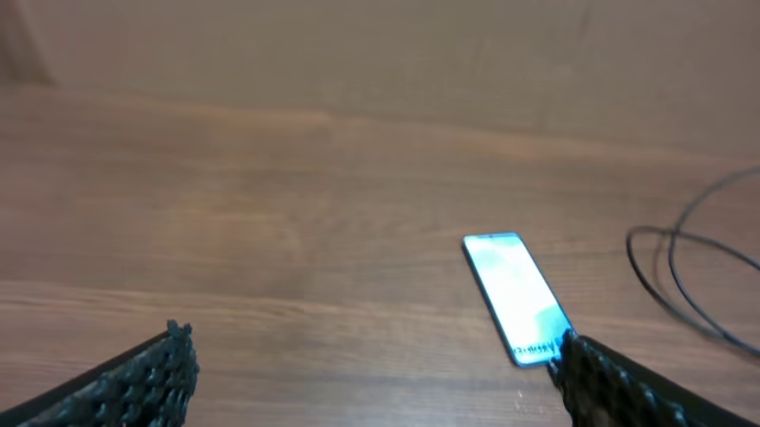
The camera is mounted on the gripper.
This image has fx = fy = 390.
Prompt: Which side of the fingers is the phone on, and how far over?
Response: 5.9in right

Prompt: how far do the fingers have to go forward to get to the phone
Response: roughly 8.9in

